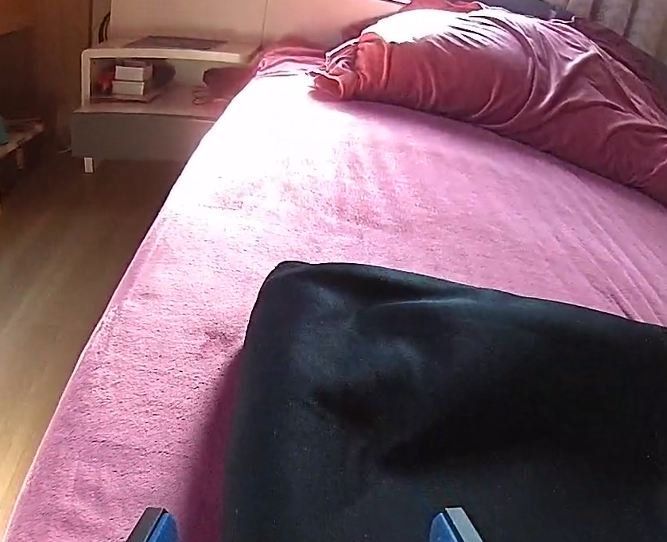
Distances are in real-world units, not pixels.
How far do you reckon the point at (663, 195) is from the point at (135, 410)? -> About 47 inches, straight-line.
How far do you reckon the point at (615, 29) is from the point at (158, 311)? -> About 76 inches, straight-line.
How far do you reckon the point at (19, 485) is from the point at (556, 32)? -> About 61 inches, straight-line.
